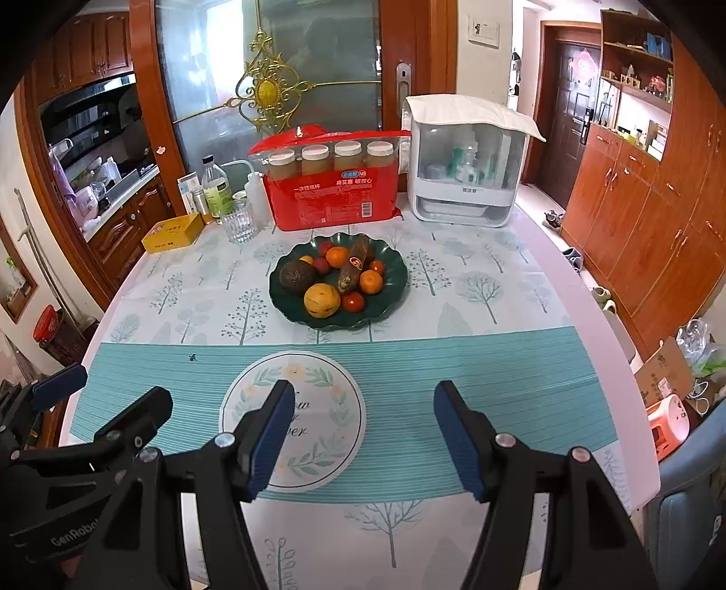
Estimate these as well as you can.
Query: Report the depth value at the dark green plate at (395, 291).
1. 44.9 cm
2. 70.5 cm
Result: 1
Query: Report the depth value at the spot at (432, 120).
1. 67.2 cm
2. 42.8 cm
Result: 2
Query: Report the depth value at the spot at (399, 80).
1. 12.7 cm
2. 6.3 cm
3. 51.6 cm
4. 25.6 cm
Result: 3
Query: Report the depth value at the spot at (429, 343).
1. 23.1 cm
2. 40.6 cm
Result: 2
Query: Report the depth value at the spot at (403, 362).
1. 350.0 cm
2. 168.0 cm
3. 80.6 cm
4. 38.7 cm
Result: 4
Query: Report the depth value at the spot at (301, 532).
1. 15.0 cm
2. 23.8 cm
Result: 2
